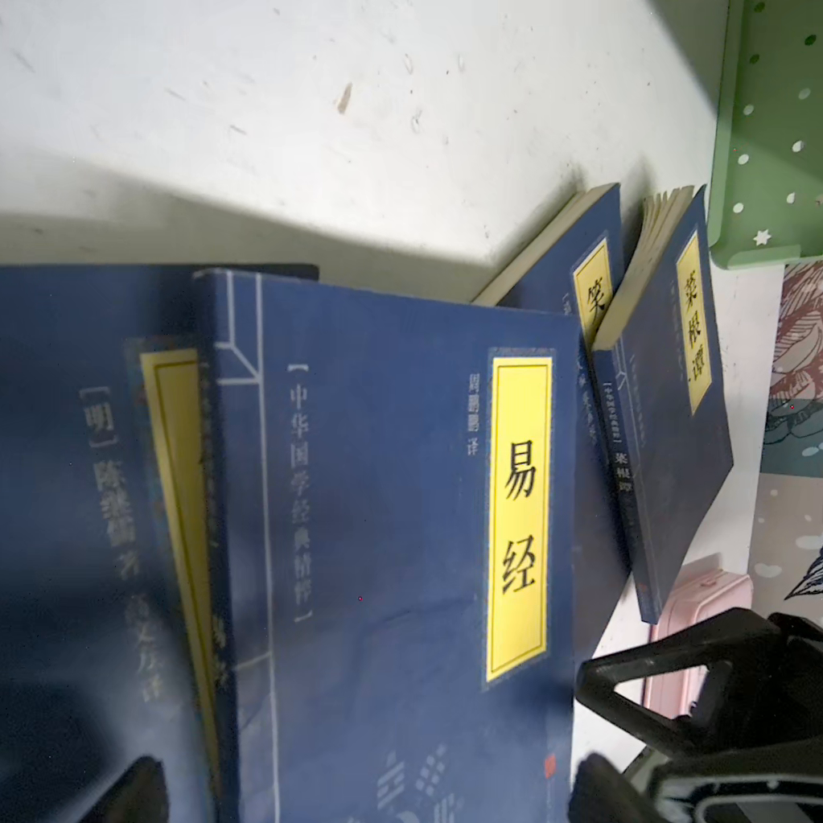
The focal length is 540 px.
Is the yellow label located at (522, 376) located left or right of the gripper in the camera view?
right

Toward the cover located at (393, 491): must the yellow label shift left or right in the frame?
left

In the direction the gripper is pointing, would moving 0.1 m take the fingertips beyond the cover located at (393, 491)?
yep

